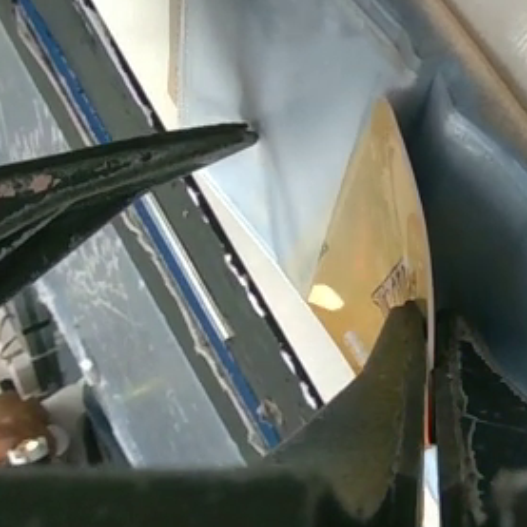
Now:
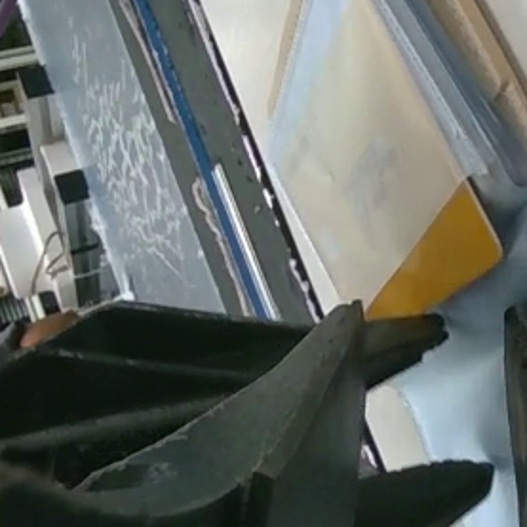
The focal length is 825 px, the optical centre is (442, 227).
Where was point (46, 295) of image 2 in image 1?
[5, 384]
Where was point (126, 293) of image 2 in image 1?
[83, 361]
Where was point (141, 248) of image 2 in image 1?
[88, 304]
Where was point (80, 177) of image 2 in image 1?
hidden
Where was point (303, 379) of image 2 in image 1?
on the gripper
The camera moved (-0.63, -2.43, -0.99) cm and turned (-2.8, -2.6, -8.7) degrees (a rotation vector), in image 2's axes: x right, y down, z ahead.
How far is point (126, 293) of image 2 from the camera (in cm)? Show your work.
Match in image 1: (83, 361)
Lens distortion: small
Without the rotation = (83, 361) rotated by (2.8, 2.6, 8.7) degrees = (116, 266)
Shift in y = 266 - 293 = -27 px
Pixels from centre = 266 - 227 = 39 px
Depth = (focal length * move down - pixels from centre * move ahead) / shift = (825 * (-2.43) - 39 * (-0.99)) / (-27) = (-2004.75 - (-38.61)) / (-27) = -1966.14 / (-27) = 72.8 cm
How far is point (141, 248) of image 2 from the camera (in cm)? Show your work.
Match in image 1: (88, 304)
Lens distortion: small
Without the rotation = (88, 304) rotated by (2.8, 2.6, 8.7) degrees = (128, 212)
Shift in y = 212 - 248 = -36 px
Pixels from centre = 212 - 227 = -15 px
Depth = (focal length * move down - pixels from centre * move ahead) / shift = (825 * (-2.43) - (-15) * (-0.99)) / (-36) = (-2004.75 - 14.85) / (-36) = -2019.6 / (-36) = 56.1 cm
